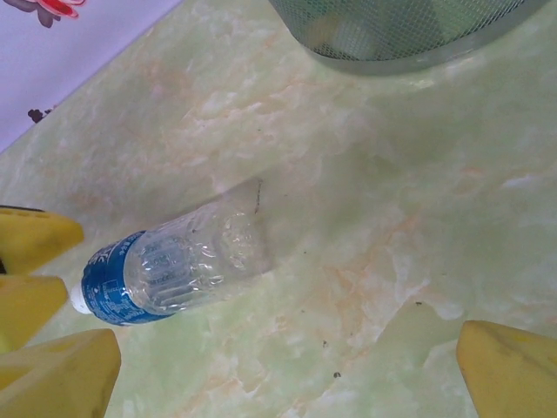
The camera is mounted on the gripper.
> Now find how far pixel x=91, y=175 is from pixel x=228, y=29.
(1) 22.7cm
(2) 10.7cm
(1)
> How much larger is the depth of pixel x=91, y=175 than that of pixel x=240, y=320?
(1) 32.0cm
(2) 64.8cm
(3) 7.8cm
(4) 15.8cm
(4)
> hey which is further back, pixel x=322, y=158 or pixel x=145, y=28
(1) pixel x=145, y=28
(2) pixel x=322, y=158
(1)
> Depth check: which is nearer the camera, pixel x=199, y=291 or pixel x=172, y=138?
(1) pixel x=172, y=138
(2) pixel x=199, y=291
(2)
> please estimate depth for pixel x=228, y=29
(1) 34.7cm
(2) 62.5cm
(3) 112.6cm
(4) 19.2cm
(1)
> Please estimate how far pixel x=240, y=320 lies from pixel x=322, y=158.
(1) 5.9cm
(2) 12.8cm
(2)
